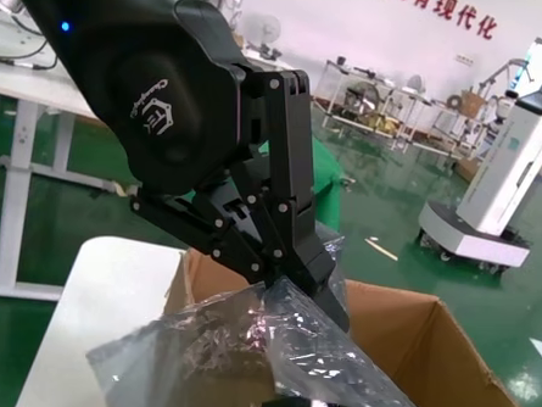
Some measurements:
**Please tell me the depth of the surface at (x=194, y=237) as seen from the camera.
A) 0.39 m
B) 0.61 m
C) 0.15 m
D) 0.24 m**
D

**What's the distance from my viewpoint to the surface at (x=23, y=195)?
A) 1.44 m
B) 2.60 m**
A

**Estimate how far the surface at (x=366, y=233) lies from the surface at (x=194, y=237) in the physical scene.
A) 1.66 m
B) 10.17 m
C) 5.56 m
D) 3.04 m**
D

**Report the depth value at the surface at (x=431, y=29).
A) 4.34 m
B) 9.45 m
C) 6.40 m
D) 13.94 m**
C

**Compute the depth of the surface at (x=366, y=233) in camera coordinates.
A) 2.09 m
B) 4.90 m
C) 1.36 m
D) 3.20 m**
D

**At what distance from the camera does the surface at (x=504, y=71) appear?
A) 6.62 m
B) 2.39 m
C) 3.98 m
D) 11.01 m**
A

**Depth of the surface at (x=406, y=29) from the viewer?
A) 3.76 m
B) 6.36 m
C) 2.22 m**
B

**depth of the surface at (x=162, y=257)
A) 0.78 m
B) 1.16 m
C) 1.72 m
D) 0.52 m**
A

